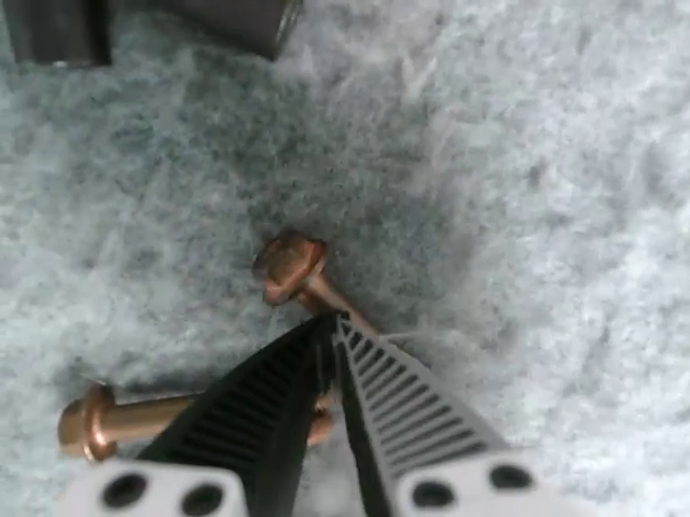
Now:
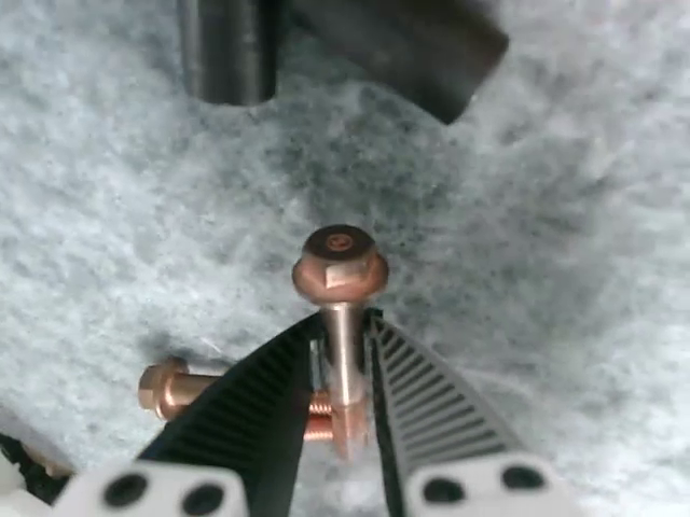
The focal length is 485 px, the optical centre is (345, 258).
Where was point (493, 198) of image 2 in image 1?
[338, 142]
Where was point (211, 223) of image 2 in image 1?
[70, 227]
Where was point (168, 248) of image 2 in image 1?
[26, 269]
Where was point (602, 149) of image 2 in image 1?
[415, 76]
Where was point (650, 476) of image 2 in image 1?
[562, 410]
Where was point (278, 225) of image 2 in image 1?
[142, 213]
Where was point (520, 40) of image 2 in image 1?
out of view
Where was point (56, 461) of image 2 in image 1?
out of view
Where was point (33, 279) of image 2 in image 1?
out of view
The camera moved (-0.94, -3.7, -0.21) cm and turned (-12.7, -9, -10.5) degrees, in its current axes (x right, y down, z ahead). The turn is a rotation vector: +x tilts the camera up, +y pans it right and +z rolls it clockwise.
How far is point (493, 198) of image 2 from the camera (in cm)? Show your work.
Match in image 1: (338, 142)
Lens distortion: small
With the camera's turn undone = (338, 142) rotated by (12.7, 9, 10.5) degrees = (451, 26)
Shift in y = 26 - 198 = -172 px
Pixels from centre = 26 - 258 = -232 px
Depth = (focal length · move down - pixels from centre · move ahead) / shift = (485 · (-3.7) - (-232) · (-0.21)) / (-172) = (-1794.5 - 48.72) / (-172) = -1843.22 / (-172) = 10.7 cm
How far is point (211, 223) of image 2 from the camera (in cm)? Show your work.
Match in image 1: (70, 227)
Lens distortion: small
With the camera's turn undone = (70, 227) rotated by (12.7, 9, 10.5) degrees = (172, 80)
Shift in y = 80 - 223 = -143 px
Pixels from centre = 80 - 258 = -178 px
Depth = (focal length · move down - pixels from centre · move ahead) / shift = (485 · (-3.7) - (-178) · (-0.21)) / (-143) = (-1794.5 - 37.38) / (-143) = -1831.88 / (-143) = 12.8 cm
